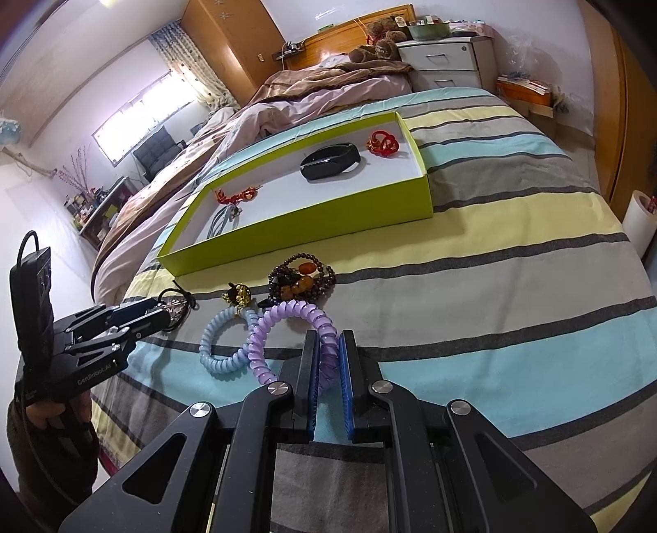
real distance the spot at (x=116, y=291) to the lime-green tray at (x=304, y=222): 79.3 centimetres
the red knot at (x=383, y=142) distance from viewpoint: 22.5 centimetres
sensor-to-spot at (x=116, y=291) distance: 60.5 centimetres
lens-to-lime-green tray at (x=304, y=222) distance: 17.5 centimetres
